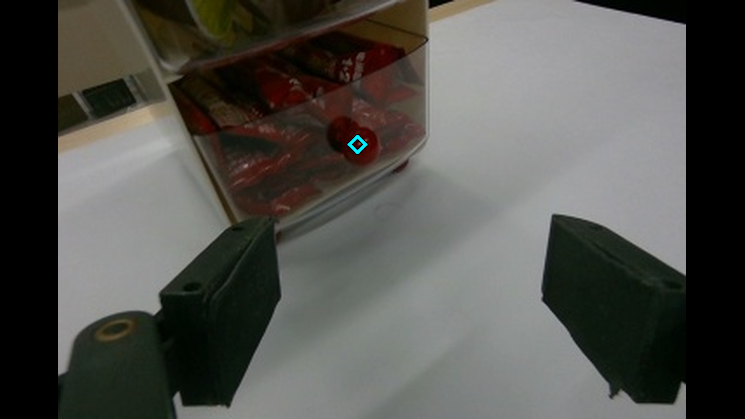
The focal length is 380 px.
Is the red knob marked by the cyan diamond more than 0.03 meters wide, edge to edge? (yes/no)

no

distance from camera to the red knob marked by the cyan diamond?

0.17 meters

